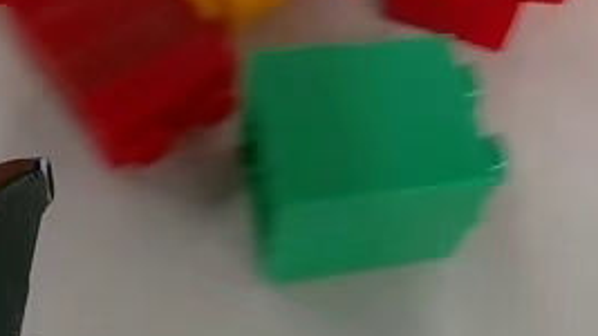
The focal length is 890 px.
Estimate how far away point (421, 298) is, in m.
0.160
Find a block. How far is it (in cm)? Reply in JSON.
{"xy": [366, 153], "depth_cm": 14.3}
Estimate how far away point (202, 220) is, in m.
0.164
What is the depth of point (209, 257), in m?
0.160
